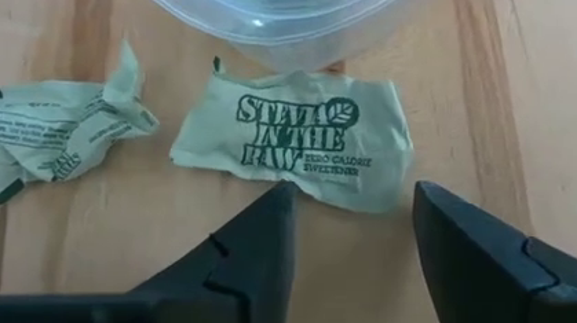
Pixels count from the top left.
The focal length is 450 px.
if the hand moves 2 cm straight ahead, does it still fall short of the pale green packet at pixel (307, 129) No.
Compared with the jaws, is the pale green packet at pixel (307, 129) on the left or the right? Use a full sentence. The side of the gripper that the pale green packet at pixel (307, 129) is on is the left.
